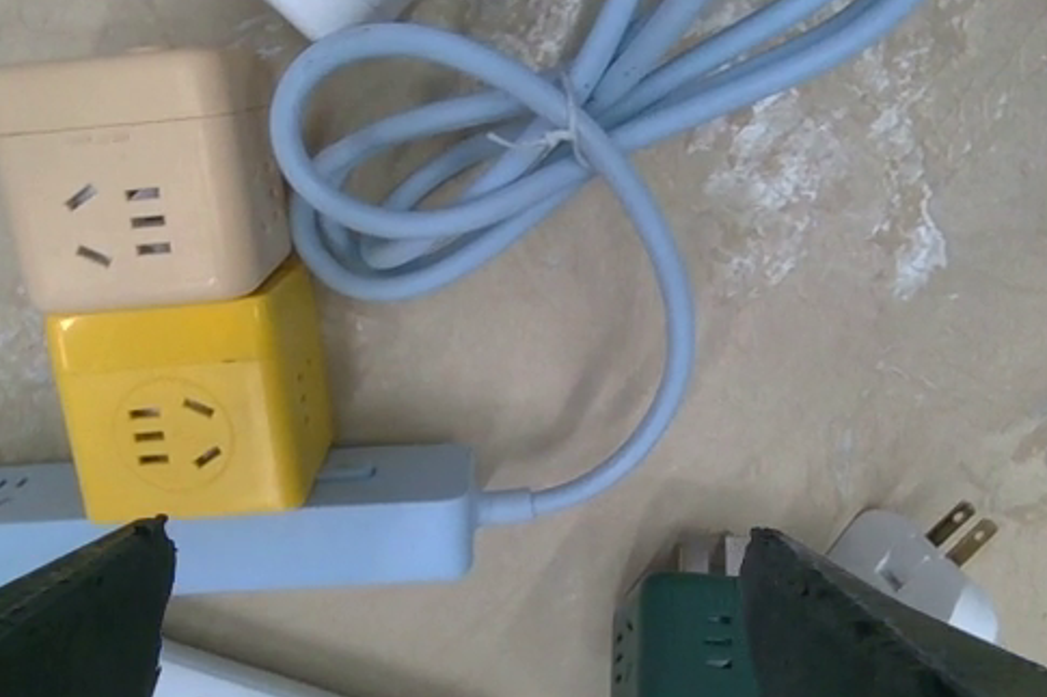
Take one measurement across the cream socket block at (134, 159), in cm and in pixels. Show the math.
Physical size ≈ 5.6 cm
Edge pixels: (123, 57), (152, 306)
Size in pixels = √((152 - 123)² + (306 - 57)²) = 251 px
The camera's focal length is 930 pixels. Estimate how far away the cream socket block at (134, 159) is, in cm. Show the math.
Distance = focal length · physical size / size in pixels = 930 · 5.6 / 251 = 20.7 cm
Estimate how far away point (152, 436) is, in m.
0.239
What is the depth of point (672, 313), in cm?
23.9
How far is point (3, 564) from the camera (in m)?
0.256
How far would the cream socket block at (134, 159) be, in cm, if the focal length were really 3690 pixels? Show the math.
Distance = focal length · physical size / size in pixels = 3690 · 5.6 / 251 = 82.3 cm
